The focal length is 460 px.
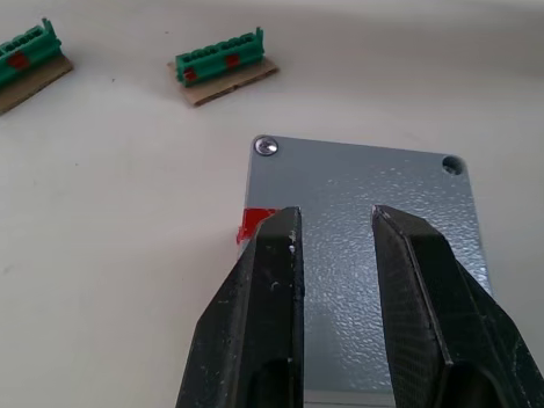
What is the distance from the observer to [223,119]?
0.228 metres

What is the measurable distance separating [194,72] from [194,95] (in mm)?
12

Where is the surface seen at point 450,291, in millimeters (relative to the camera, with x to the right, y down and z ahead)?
(26, 13, 66)

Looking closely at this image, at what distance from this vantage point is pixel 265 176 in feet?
0.468

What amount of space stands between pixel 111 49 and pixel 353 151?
6.39 inches

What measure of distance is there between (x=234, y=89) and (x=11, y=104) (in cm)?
10.5

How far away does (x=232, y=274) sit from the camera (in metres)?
0.075

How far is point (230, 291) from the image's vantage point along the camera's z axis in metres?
0.072

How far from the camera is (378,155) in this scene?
151mm

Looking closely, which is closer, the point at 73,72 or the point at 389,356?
the point at 389,356

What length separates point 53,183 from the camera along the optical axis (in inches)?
7.93

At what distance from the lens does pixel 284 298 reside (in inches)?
2.62

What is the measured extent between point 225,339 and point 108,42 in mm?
229

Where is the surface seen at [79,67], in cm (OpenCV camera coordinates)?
(-9.9, -7.0, 23.6)

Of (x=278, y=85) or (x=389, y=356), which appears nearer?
(x=389, y=356)

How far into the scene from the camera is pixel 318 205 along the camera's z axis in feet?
0.460

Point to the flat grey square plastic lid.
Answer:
(369, 254)

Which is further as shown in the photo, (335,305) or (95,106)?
(95,106)
